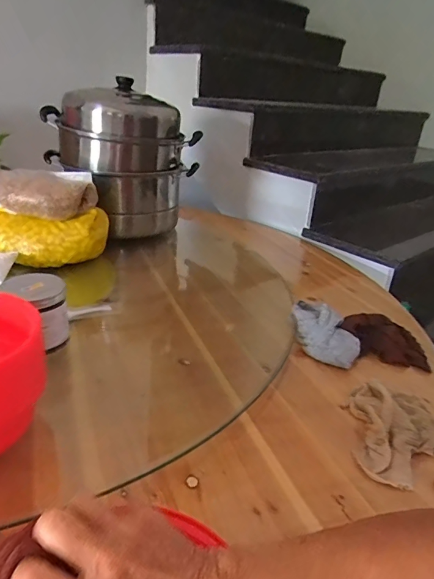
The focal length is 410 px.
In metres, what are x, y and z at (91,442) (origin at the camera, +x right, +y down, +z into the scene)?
(-0.144, 0.175, 0.473)

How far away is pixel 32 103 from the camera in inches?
65.06

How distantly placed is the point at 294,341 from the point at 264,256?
1.627ft

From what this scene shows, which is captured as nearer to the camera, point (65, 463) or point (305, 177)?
point (65, 463)

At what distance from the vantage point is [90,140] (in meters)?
0.92

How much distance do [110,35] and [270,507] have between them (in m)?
1.63

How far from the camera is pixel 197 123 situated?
1389 millimetres

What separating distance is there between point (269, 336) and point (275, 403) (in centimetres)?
16.3

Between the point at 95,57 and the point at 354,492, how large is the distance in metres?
1.67

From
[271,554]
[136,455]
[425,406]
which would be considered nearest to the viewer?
[271,554]

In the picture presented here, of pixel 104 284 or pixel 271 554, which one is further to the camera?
pixel 104 284

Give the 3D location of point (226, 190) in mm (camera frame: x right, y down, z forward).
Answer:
(32, -340, 1411)

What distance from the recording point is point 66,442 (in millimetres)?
469

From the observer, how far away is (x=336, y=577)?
0.854ft

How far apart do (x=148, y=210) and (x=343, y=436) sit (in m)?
0.70

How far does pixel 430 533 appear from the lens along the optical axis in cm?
27.5

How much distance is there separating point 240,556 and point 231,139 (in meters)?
1.19

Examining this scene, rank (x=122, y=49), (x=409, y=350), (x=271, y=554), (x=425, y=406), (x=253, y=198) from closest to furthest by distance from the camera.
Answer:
1. (x=271, y=554)
2. (x=425, y=406)
3. (x=409, y=350)
4. (x=253, y=198)
5. (x=122, y=49)

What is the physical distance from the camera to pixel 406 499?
0.43 m

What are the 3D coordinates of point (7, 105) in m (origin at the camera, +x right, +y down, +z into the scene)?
(-0.843, -0.740, 1.659)

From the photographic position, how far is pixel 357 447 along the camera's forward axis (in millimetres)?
500

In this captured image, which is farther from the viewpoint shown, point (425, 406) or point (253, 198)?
point (253, 198)

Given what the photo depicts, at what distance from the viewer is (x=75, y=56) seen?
156.2cm
